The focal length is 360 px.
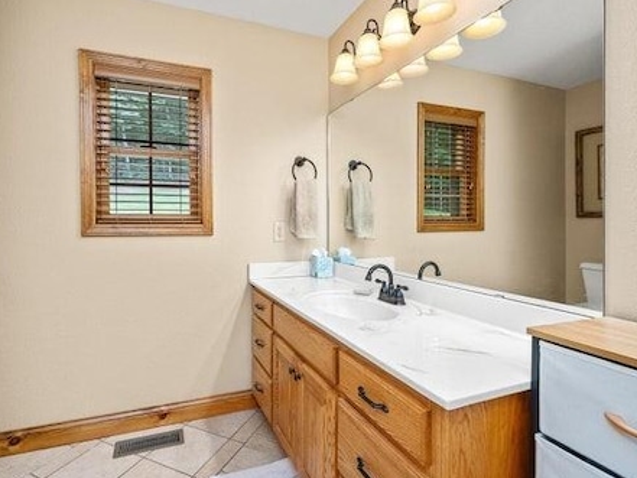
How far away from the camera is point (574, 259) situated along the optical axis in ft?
3.62

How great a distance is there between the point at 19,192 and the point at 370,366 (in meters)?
1.83

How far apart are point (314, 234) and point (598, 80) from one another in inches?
61.4

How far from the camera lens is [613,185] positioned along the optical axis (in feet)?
3.23

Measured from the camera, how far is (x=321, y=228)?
2430mm

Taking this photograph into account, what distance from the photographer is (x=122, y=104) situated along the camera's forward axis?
187 centimetres

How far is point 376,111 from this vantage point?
199cm

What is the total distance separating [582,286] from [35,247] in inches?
89.0

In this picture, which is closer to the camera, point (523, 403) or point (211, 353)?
point (523, 403)

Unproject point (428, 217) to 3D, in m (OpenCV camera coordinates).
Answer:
(0.50, -0.11, 1.70)

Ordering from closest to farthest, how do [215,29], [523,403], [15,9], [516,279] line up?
[523,403]
[516,279]
[15,9]
[215,29]

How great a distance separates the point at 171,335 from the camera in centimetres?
204

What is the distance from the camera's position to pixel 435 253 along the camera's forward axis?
1.66 meters

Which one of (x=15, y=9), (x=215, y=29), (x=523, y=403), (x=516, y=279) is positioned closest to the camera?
(x=523, y=403)

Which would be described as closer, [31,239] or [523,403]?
[523,403]

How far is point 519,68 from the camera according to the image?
1261mm

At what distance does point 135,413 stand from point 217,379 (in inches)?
18.4

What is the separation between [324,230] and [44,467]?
1.92 meters

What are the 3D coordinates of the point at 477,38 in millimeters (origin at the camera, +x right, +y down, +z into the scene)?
(589, -758, 1350)

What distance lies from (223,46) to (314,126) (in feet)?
2.45

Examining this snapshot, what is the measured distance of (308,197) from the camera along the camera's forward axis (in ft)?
7.39

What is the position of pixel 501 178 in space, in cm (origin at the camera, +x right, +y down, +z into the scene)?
(65, -23, 134)
